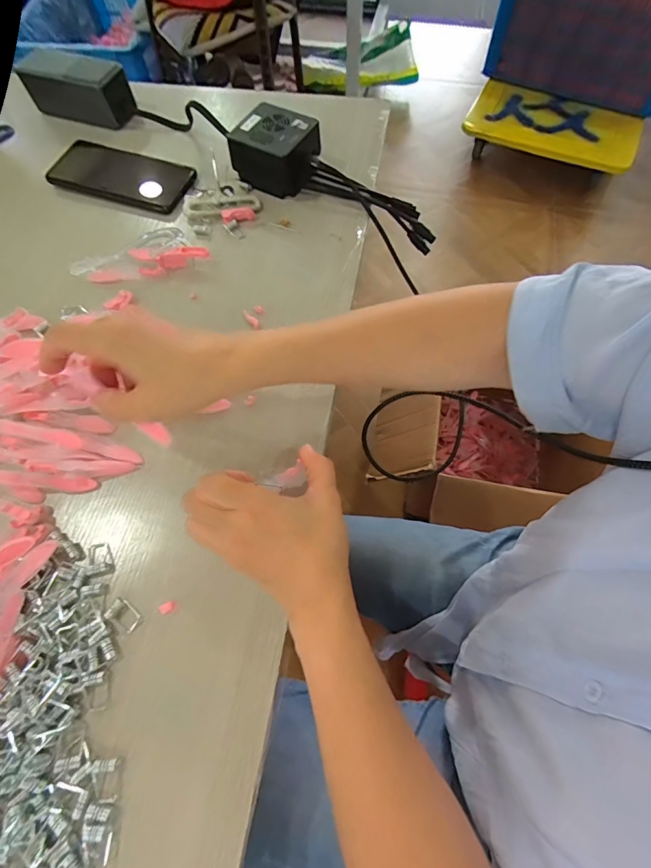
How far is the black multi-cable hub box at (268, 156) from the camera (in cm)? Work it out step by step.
Opposite edges: (273, 105), (273, 196)
Actual size across the line of sight ≈ 10.2 cm
Size in the image = 196 − 105 = 91 px
Focal length ≈ 400 px
Distance from the camera = focal length × actual size ÷ size in the image = 400 × 10.2 ÷ 91 = 44.8 cm
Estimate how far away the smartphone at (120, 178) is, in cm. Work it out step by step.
Opposite edges: (57, 160), (186, 193)
Actual size across the line of sight ≈ 15.8 cm
Size in the image = √((186 − 57)² + (193 − 160)²) = 133 px
Distance from the camera = focal length × actual size ÷ size in the image = 400 × 15.8 ÷ 133 = 47.5 cm
